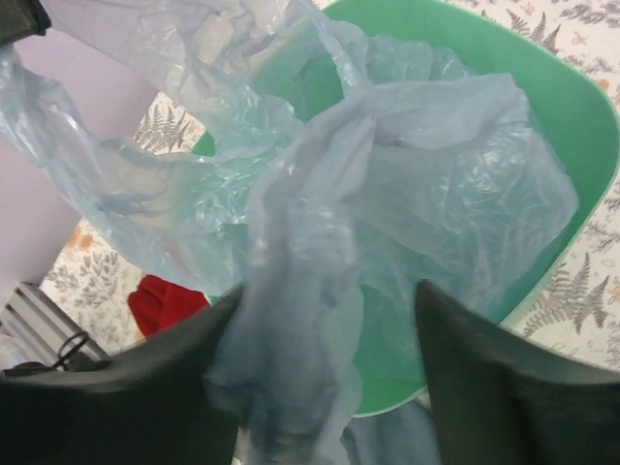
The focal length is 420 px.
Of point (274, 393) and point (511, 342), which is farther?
point (274, 393)

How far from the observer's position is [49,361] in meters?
0.646

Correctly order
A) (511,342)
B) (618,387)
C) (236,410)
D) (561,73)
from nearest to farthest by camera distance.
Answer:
(618,387), (511,342), (236,410), (561,73)

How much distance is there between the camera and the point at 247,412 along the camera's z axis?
112 millimetres

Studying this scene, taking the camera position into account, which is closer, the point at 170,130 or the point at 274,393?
the point at 274,393

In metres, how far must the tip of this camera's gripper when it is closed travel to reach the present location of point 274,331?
0.043

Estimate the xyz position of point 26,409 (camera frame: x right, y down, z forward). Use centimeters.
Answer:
(-2.9, 1.8, 4.5)

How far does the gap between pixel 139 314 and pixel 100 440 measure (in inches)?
19.93

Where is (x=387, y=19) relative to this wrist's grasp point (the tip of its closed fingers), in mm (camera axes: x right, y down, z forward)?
(40, -153, 110)

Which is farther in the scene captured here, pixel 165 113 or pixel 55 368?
pixel 165 113

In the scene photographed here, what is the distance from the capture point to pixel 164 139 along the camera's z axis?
697 mm

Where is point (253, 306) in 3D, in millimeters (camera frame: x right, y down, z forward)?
(-15, 19, 110)

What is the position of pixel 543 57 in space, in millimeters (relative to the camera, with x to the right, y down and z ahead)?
(116, -86, 199)

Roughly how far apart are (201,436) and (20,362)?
74.2cm

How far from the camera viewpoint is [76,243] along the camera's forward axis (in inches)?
27.91

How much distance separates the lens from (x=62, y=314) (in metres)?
0.669

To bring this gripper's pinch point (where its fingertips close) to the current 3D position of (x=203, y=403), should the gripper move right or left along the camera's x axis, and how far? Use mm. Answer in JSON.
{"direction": "left", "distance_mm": 32}

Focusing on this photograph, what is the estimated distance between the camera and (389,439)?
36.9cm

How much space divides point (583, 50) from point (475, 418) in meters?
0.514

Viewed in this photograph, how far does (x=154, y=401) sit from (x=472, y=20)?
0.239 metres

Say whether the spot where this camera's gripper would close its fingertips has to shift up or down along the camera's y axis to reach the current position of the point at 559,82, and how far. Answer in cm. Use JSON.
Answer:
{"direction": "up", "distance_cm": 9.3}

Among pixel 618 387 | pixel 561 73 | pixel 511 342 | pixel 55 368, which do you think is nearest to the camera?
pixel 618 387

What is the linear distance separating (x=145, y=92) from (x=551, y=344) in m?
0.736

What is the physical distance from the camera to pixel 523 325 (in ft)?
1.268

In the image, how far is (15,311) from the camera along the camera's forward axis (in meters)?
0.718

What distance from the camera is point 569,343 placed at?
0.365 m

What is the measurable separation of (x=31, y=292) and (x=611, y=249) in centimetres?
82.4
